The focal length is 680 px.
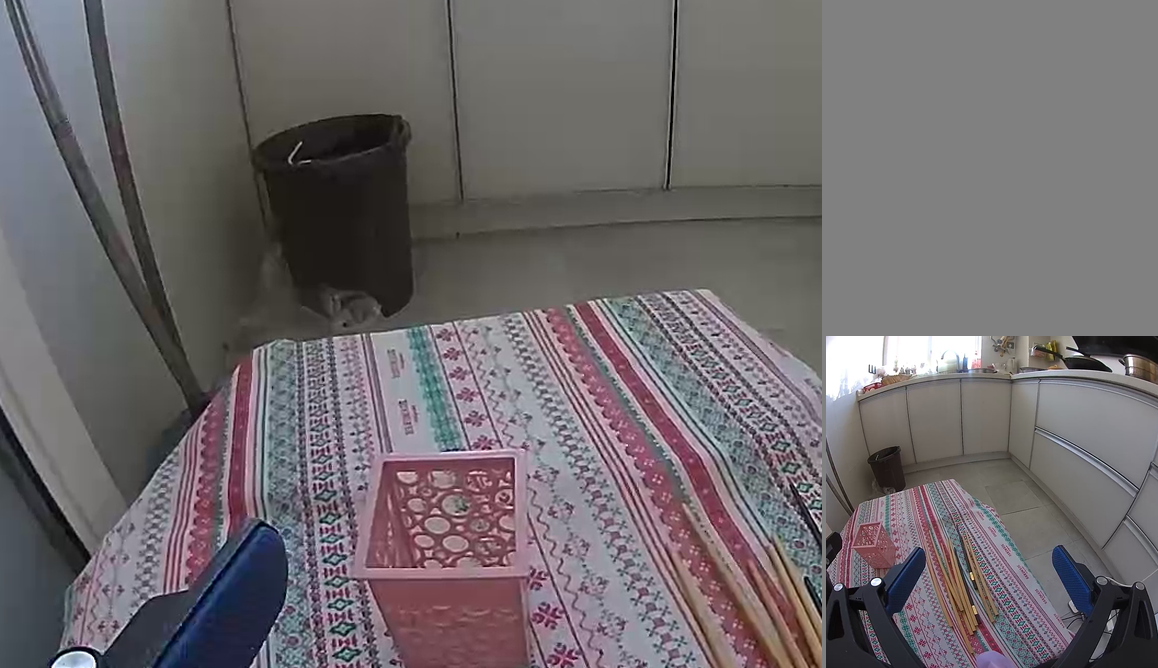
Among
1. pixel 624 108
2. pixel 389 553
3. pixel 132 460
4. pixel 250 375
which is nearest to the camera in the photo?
pixel 389 553

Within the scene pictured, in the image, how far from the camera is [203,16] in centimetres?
101.7

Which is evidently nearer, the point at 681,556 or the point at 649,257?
the point at 681,556

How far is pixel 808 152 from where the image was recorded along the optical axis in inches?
45.59

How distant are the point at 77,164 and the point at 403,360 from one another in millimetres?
349

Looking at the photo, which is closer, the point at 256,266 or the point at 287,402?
the point at 287,402

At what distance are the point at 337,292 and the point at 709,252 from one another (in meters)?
0.697

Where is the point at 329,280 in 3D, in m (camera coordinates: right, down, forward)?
(-0.130, -0.085, 1.078)

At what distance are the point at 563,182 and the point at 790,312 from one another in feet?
1.630

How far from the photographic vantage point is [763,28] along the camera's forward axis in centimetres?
103.0

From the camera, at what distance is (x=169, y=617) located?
0.285ft

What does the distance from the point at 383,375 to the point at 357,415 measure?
0.172 ft

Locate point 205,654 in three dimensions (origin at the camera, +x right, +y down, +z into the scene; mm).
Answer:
(-32, 45, 87)

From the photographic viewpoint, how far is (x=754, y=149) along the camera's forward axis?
3.842 ft

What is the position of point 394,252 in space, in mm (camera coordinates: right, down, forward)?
(-28, -131, 1100)

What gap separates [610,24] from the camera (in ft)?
3.507

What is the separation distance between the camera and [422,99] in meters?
1.181

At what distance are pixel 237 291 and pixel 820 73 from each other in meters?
1.161

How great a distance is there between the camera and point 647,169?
4.009 feet

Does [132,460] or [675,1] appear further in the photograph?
[675,1]

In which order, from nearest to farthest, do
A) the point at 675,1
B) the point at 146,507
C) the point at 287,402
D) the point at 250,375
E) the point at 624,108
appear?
the point at 146,507
the point at 287,402
the point at 250,375
the point at 675,1
the point at 624,108

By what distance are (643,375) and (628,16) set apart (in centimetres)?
83.4

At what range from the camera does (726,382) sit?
48.3cm
